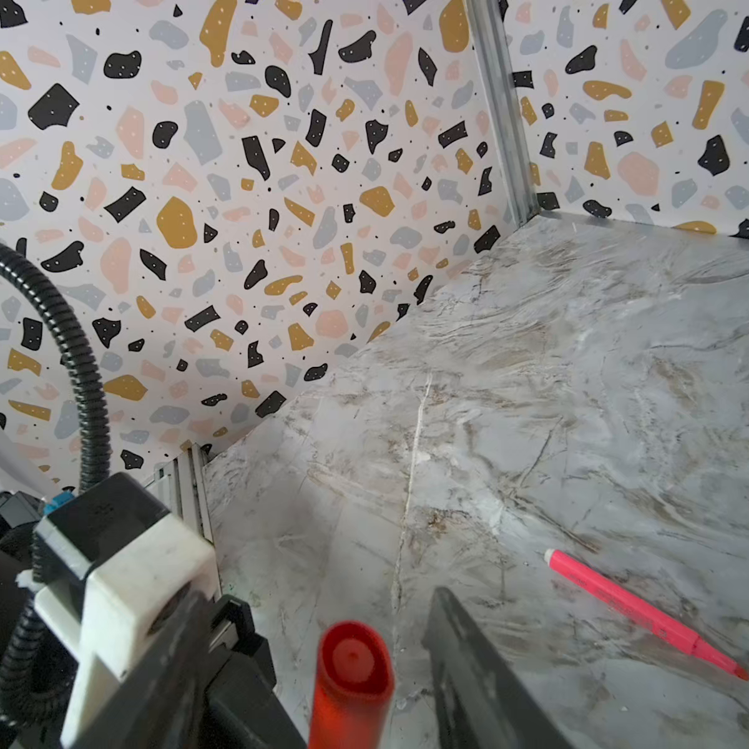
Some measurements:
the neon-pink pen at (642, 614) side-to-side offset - 22.7 centimetres to the right.
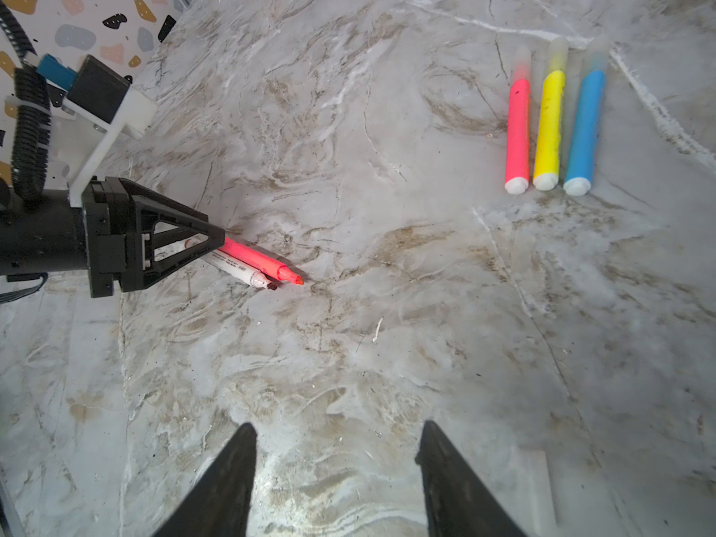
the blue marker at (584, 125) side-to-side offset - 18.0 centimetres to the right.
